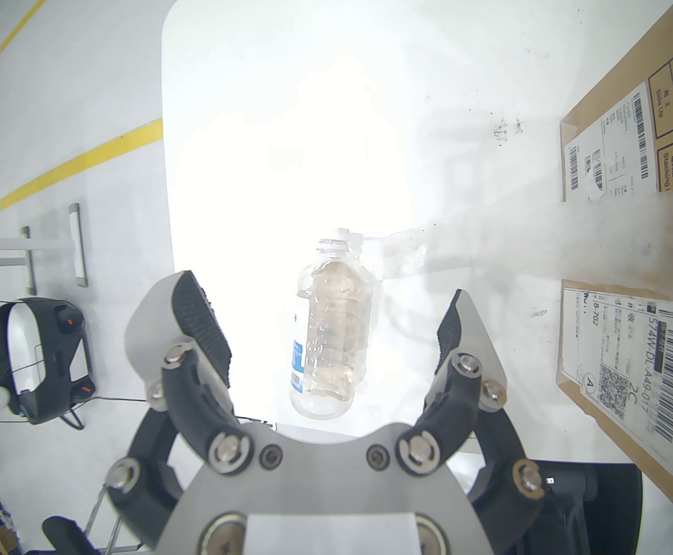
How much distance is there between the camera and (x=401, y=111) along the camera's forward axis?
0.242m

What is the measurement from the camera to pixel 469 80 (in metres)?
0.220

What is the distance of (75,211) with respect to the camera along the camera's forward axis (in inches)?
52.79

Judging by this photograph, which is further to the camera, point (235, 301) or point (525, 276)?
point (235, 301)

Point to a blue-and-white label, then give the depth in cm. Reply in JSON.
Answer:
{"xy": [297, 363], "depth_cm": 23.3}

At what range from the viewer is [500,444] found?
0.072m

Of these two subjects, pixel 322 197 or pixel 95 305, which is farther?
pixel 95 305

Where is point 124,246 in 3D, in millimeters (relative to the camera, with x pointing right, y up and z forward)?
(-1058, 179, 1265)

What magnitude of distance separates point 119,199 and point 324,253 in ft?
4.942

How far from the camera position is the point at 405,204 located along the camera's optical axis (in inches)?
9.80

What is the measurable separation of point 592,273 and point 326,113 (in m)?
0.293

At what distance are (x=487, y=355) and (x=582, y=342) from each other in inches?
6.41

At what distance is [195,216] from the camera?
0.332 meters

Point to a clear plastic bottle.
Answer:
[327, 336]

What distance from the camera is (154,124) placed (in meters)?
1.140

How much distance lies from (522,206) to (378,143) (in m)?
0.147

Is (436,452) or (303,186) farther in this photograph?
(303,186)

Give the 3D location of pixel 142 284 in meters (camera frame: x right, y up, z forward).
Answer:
(-0.941, -0.020, 1.247)

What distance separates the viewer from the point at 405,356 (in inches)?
10.37
